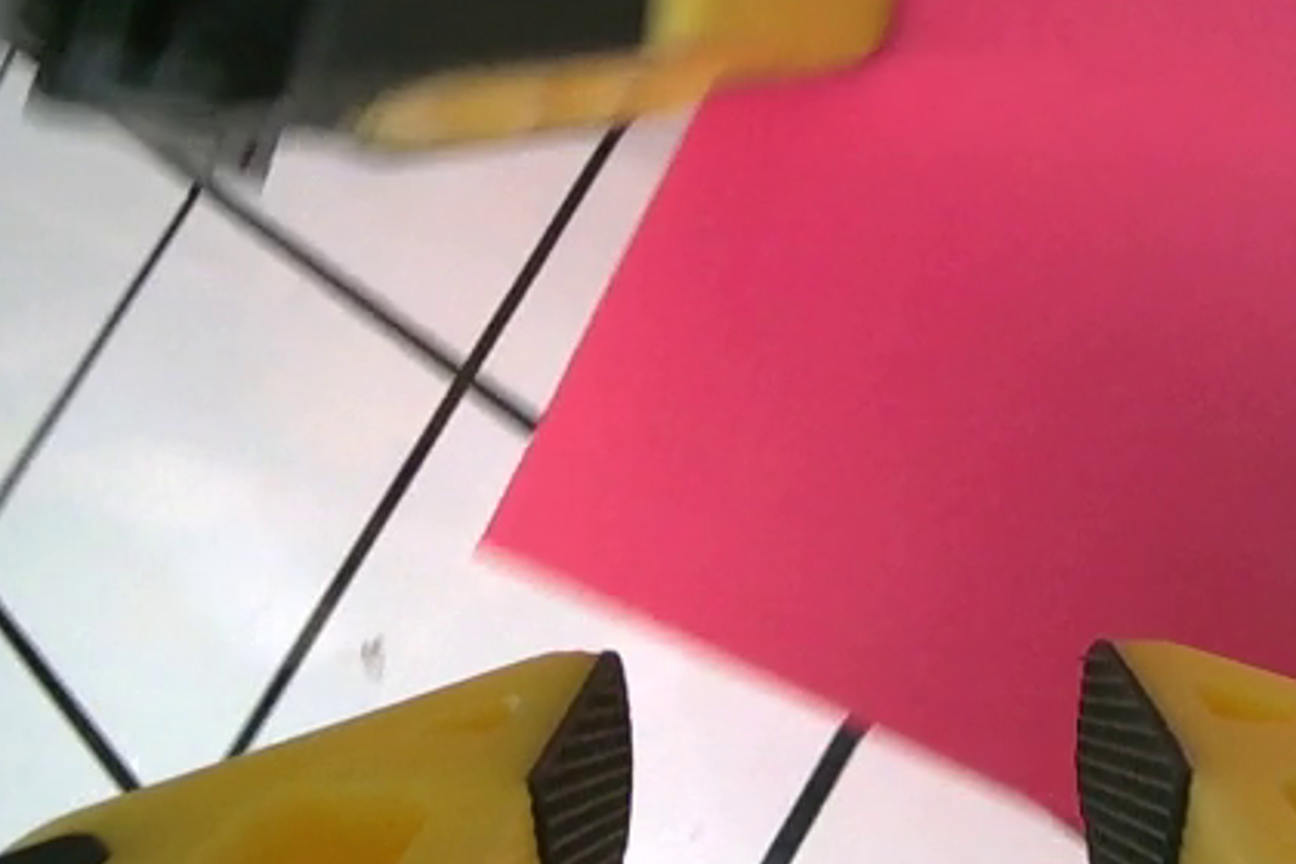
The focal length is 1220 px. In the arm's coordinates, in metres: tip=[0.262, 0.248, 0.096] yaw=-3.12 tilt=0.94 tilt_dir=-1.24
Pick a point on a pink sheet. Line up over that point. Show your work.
Pink sheet: at (1010, 344)
Where the gripper would land: (1041, 739)
Gap right in the image ≈ 0.002 m
Gap up in the image ≈ 0.045 m
Image right, in the arm's axes = (cos(yaw), sin(yaw)) = (cos(-3.12), sin(-3.12)) = (-1.000, -0.022)
Image up, in the arm's axes = (-sin(yaw), cos(yaw)) = (0.022, -1.000)
Move = gap right · image right + gap up · image up = 0.002 · (-1.000, -0.022) + 0.045 · (0.022, -1.000) = (-0.001, -0.045) m
Target = tip + move = (0.262, 0.248) + (-0.001, -0.045) = (0.261, 0.203) m
Distance to move = √((-0.001)² + (-0.045)²) = 0.045 m
Already lined up (within 0.02 m)? 0.045 ≥ 0.02, so no
